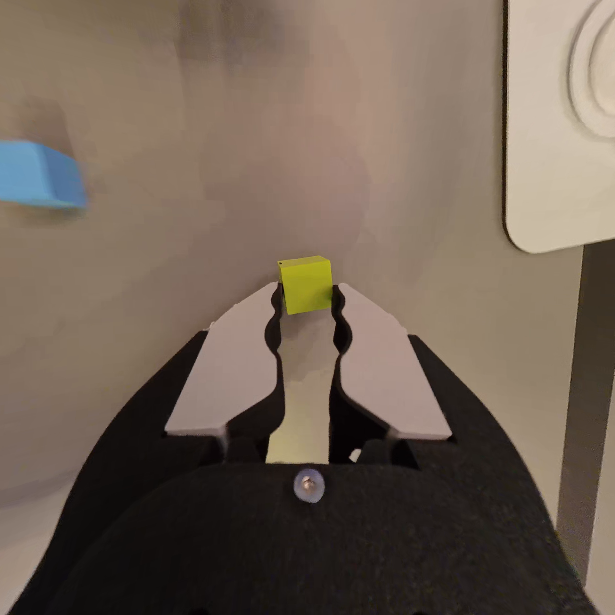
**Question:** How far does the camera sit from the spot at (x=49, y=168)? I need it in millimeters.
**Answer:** 124 mm.

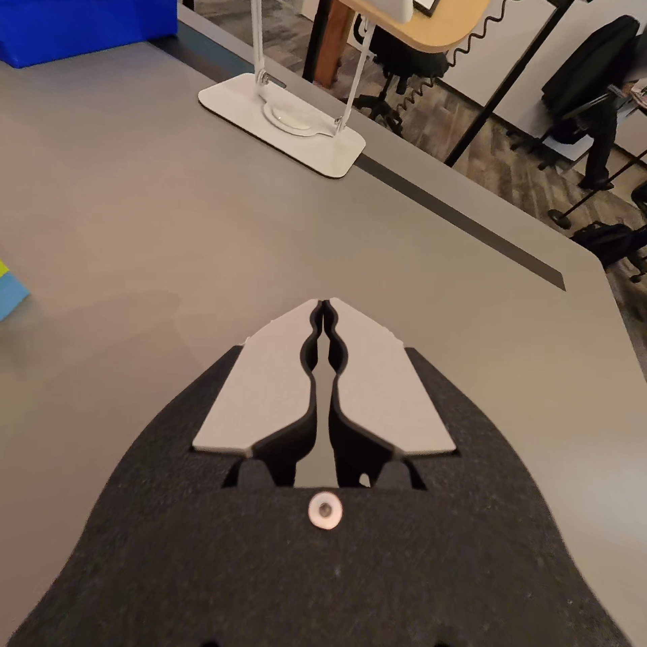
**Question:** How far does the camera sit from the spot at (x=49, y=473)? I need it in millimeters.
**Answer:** 151 mm.

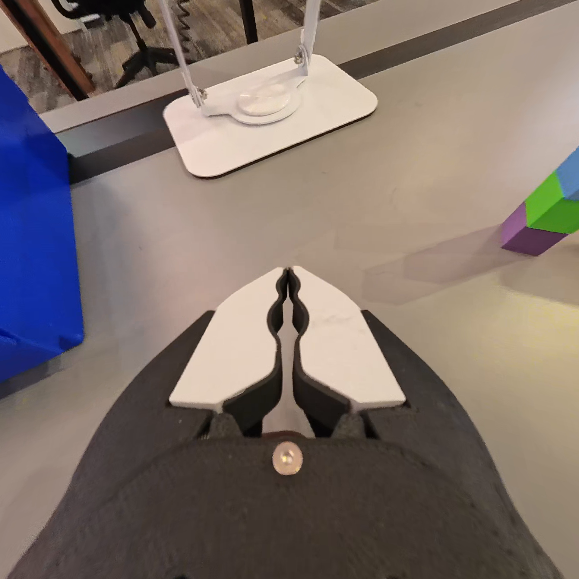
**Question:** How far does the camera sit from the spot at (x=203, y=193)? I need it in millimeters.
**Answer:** 241 mm.

